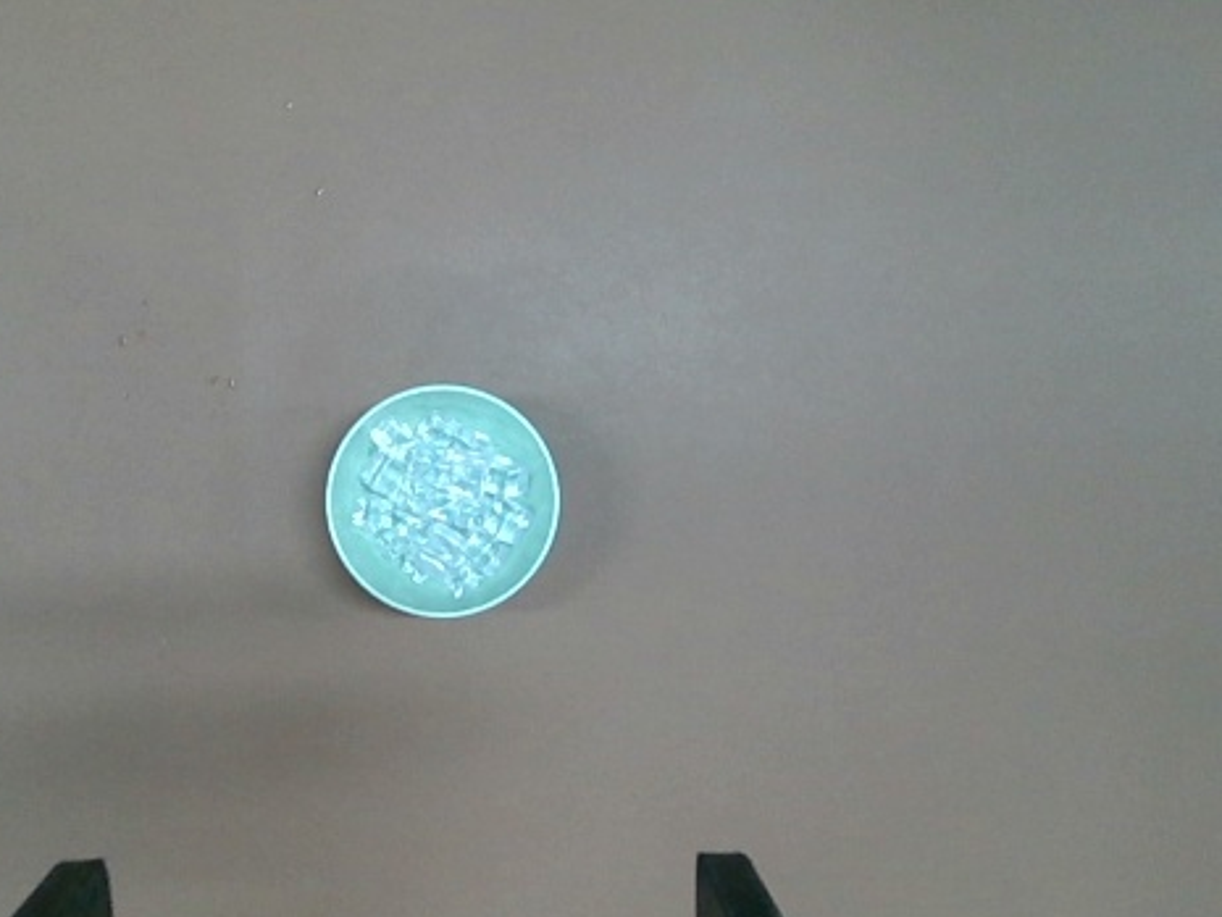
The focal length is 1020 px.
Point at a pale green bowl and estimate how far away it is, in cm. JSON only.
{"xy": [474, 408], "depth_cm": 60.5}
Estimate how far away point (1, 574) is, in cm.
63.3
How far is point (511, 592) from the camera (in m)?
0.595
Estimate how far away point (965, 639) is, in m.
0.658
